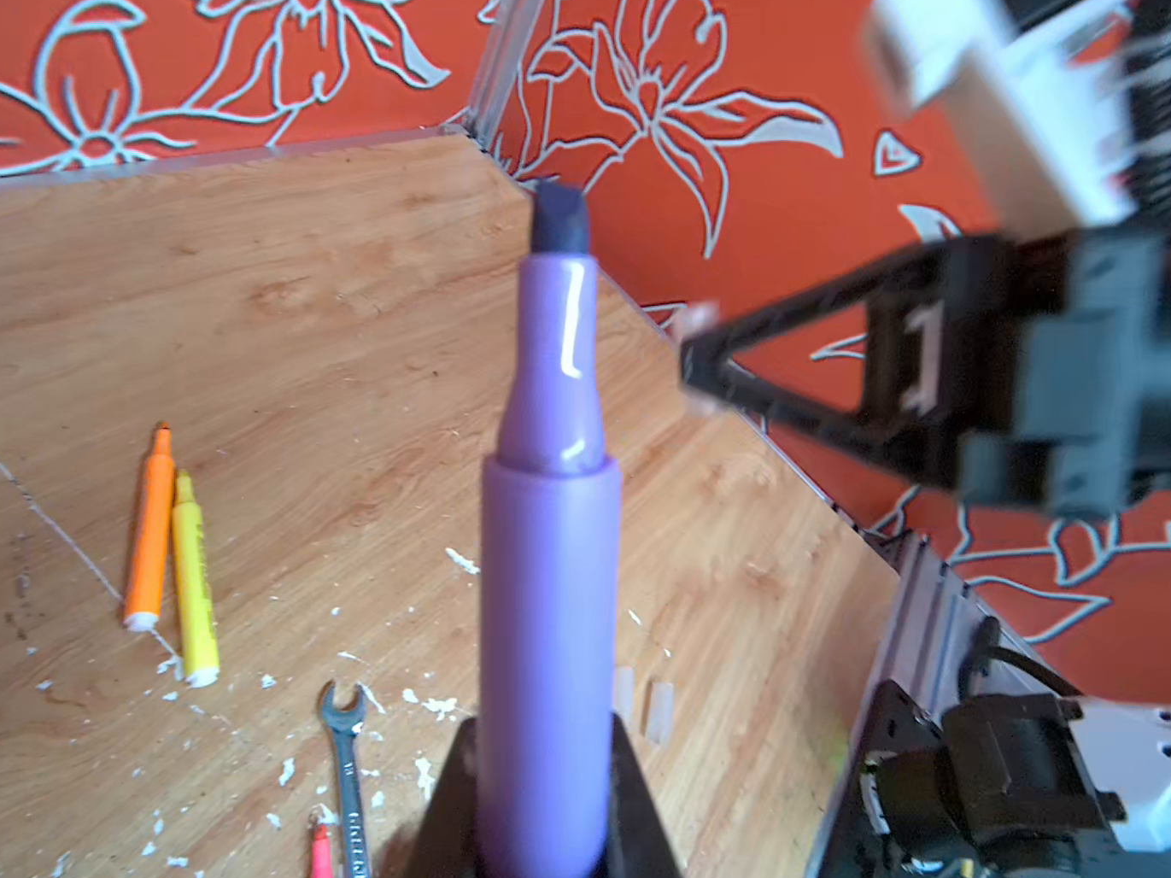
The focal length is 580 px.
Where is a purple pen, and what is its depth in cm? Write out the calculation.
Position in the image: (551, 547)
Endpoints: (480, 563), (618, 567)
Span in pixels = √((618 - 480)² + (567 - 563)²) = 138 px
Actual span ≈ 1.4 cm
Depth = focal length × actual span / span in pixels = 580 × 1.4 / 138 = 5.9 cm
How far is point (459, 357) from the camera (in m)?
0.52
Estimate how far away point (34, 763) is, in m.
0.27
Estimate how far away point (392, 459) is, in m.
0.43
